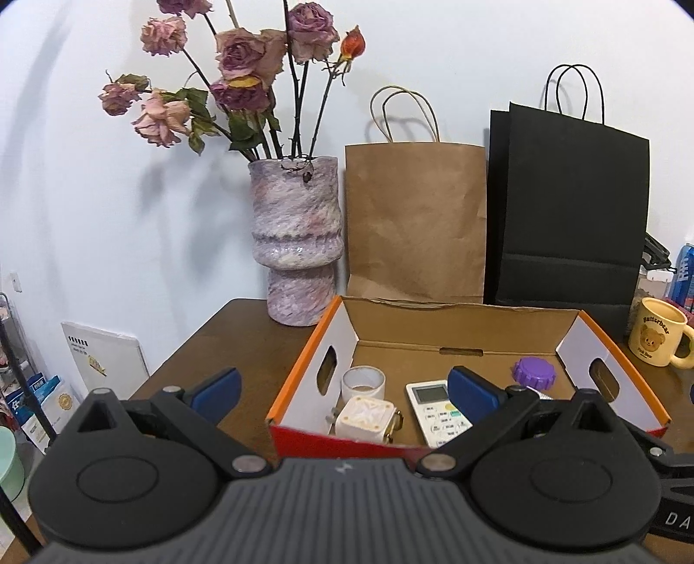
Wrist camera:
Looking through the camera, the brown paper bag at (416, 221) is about 43.5 centimetres away.
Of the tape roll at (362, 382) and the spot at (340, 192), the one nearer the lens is the tape roll at (362, 382).
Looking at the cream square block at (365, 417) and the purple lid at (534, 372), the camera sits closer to the cream square block.
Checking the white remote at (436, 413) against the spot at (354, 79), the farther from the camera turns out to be the spot at (354, 79).
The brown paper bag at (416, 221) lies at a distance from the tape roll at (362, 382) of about 23.4 centimetres.
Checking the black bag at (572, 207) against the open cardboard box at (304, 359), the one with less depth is the open cardboard box.
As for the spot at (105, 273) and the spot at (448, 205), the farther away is the spot at (105, 273).
